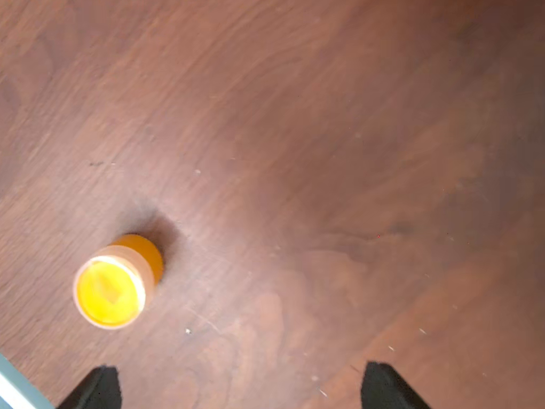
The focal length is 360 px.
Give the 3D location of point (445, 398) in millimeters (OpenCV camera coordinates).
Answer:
(95, 99, 212)

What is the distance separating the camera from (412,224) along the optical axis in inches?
7.66

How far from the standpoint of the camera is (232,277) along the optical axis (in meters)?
0.194

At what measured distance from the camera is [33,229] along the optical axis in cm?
18.2

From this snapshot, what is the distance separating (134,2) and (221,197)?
0.324 feet

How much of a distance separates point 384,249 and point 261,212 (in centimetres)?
6.7

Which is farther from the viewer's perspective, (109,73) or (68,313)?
(68,313)

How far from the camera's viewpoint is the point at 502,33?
0.593 ft

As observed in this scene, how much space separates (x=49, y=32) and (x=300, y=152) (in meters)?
0.136

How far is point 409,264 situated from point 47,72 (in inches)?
8.15

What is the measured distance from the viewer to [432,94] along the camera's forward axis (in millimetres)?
184

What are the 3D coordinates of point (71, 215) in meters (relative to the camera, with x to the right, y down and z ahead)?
(-0.106, 0.005, 0.182)

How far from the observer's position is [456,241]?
19.7 cm

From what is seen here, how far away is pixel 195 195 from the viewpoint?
0.605 feet

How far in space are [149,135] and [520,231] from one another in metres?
0.198

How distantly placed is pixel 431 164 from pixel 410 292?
6.4 centimetres

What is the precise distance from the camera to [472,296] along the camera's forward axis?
0.667 ft

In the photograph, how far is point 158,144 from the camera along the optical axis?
0.587 feet

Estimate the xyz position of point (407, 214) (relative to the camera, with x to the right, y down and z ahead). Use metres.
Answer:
(0.069, 0.004, 0.194)
